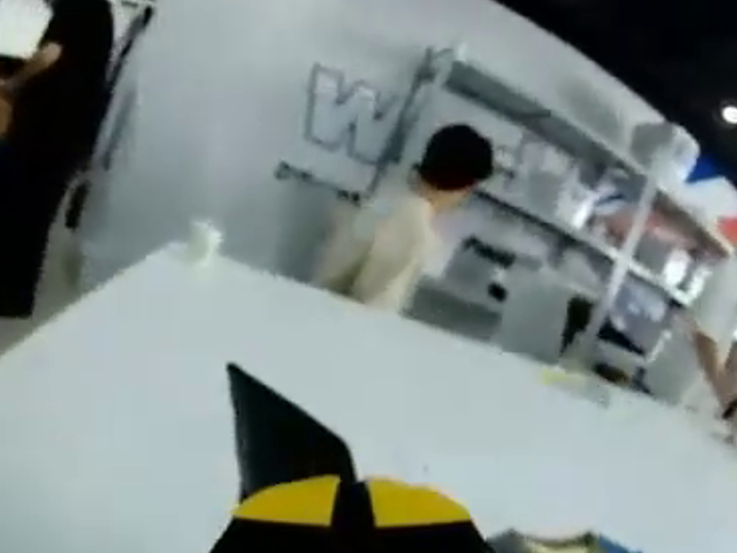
Relative to the camera, pixel (272, 82) sits at a depth of 2.36 m.
Ranking pixel (565, 468) and pixel (294, 49) by depth, the farther comes out as pixel (294, 49).
Going straight from pixel (588, 250) to pixel (375, 7) covers 2.24 m.
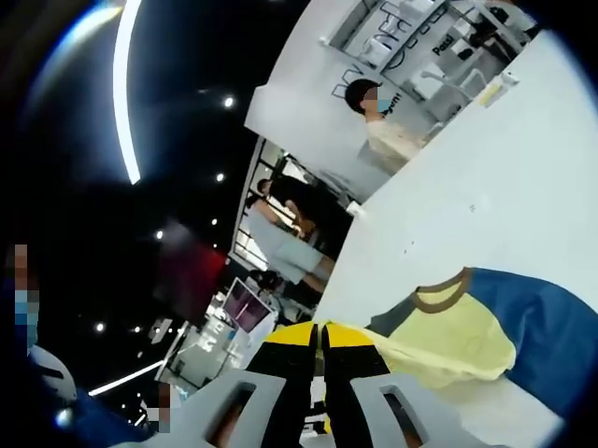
Relative to the camera, pixel (401, 275) sits at a depth of 0.47 m.
Ranking pixel (425, 114) and pixel (178, 151) by depth, the farther comes out as pixel (178, 151).
Going straight from pixel (353, 77) to pixel (425, 114) covers 1.01 m.
